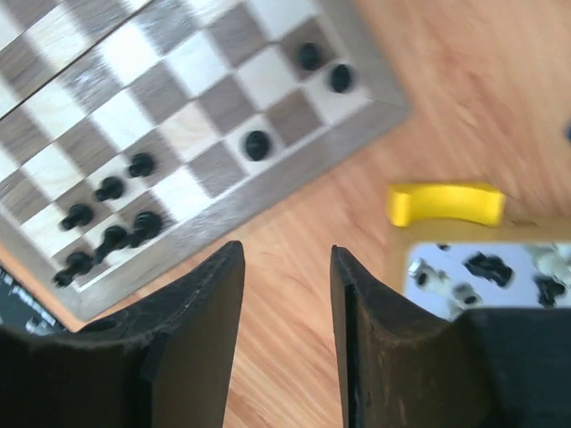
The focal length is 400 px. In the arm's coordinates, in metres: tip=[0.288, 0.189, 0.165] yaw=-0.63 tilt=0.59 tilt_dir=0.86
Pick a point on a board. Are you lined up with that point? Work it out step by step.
Board: at (191, 78)
Where the gripper would land: (285, 178)
Gap right in the image ~ -0.056 m
Gap up in the image ~ 0.065 m
Image right, in the arm's axes = (cos(yaw), sin(yaw)) = (cos(-0.63), sin(-0.63)) = (0.808, -0.589)
Image up, in the arm's axes = (-sin(yaw), cos(yaw)) = (0.589, 0.808)
Move = gap right * image right + gap up * image up = -0.056 * (0.808, -0.589) + 0.065 * (0.589, 0.808) = (-0.007, 0.086) m
Goal = tip + move = (0.288, 0.189) + (-0.007, 0.086) = (0.281, 0.275) m
Length of the move = sqrt((-0.007)**2 + 0.086**2) = 0.086 m
Lined up (within 0.02 m)? 0.086 >= 0.02, so no
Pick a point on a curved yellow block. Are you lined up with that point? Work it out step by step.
Curved yellow block: at (471, 201)
Where the gripper would land: (285, 178)
Gap right in the image ~ 0.133 m
Gap up in the image ~ -0.022 m
Image right, in the arm's axes = (cos(yaw), sin(yaw)) = (cos(-0.63), sin(-0.63)) = (0.808, -0.589)
Image up, in the arm's axes = (-sin(yaw), cos(yaw)) = (0.589, 0.808)
Move = gap right * image right + gap up * image up = 0.133 * (0.808, -0.589) + (-0.022) * (0.589, 0.808) = (0.095, -0.096) m
Goal = tip + move = (0.288, 0.189) + (0.095, -0.096) = (0.383, 0.093) m
Length of the move = sqrt(0.095**2 + (-0.096)**2) = 0.135 m
Lined up (within 0.02 m)? 0.135 >= 0.02, so no
